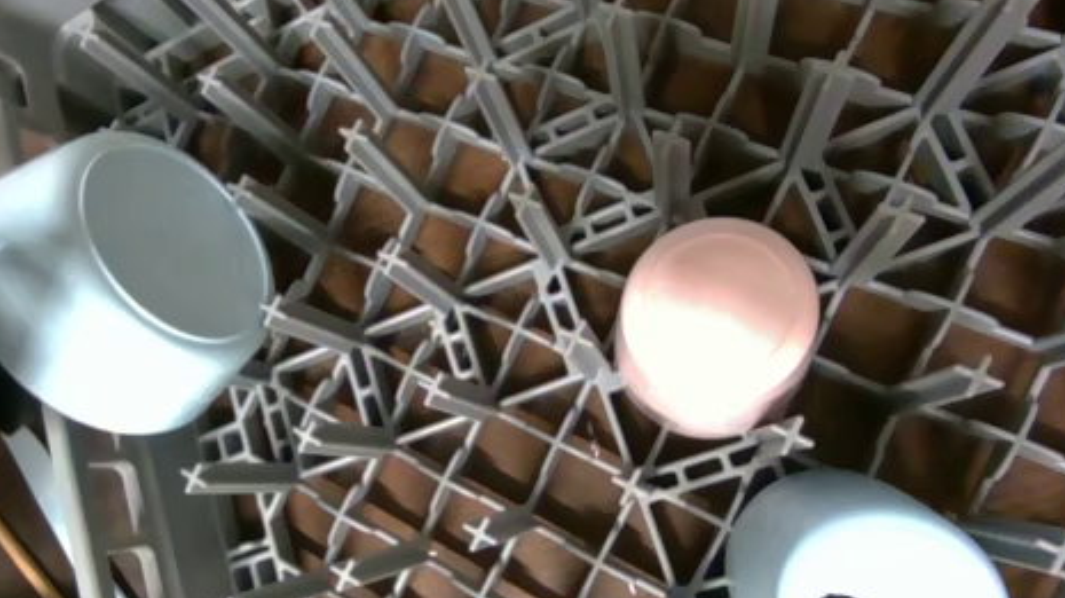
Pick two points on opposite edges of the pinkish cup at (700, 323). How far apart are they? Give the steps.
Physical size ≈ 5.6 cm
Opposite edges: (621, 303), (810, 351)
Size in the image = √((810 - 621)² + (351 - 303)²) = 195 px
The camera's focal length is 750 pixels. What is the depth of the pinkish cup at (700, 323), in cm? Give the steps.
Depth = focal length × physical size / size in the image = 750 × 5.6 / 195 = 21.5 cm
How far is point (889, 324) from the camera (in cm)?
29.9
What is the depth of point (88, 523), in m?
0.302
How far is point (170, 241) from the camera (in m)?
0.269
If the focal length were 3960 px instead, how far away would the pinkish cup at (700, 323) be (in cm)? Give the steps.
Depth = focal length × physical size / size in the image = 3960 × 5.6 / 195 = 113.7 cm
